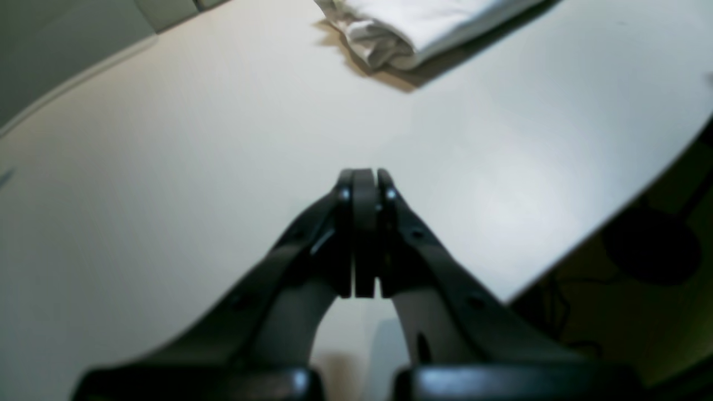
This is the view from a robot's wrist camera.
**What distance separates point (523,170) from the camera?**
approx. 20.1 centimetres

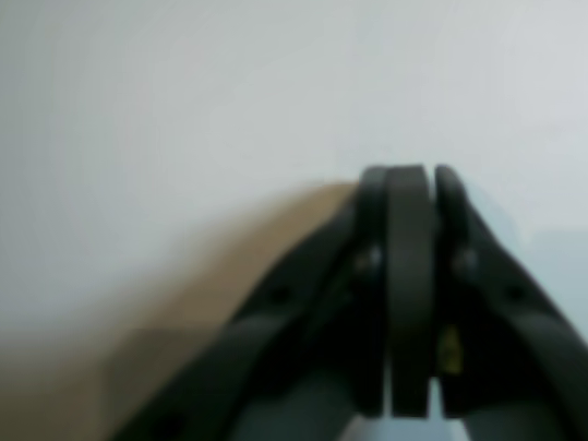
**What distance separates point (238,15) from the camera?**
approx. 12.2 centimetres

